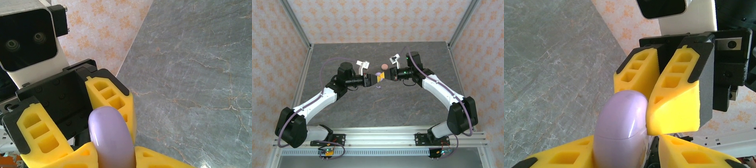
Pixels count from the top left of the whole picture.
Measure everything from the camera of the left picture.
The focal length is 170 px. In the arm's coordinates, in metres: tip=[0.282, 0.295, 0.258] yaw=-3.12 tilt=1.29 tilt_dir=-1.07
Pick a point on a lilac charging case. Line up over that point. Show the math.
Lilac charging case: at (108, 131)
Where the gripper would land: (119, 153)
Offset right in the picture ≈ 0.012 m (measured in the arm's xy plane; from this camera angle, the point appears left of the landing spot)
Offset up in the picture ≈ 0.007 m
Picture right, in the arm's axes = (cos(yaw), sin(yaw)) = (cos(-3.12), sin(-3.12)) = (-1.000, -0.022)
Picture up, in the arm's axes = (-sin(yaw), cos(yaw)) = (0.022, -1.000)
Move = offset right × picture right + offset up × picture up = 0.012 × (-1.000, -0.022) + 0.007 × (0.022, -1.000) = (-0.012, -0.007) m
Goal = tip + move = (0.282, 0.295) + (-0.012, -0.007) = (0.270, 0.288) m
Distance to move = √((-0.012)² + (-0.007)²) = 0.014 m
Lined up before moving (within 0.02 m)? 0.014 < 0.02, so yes
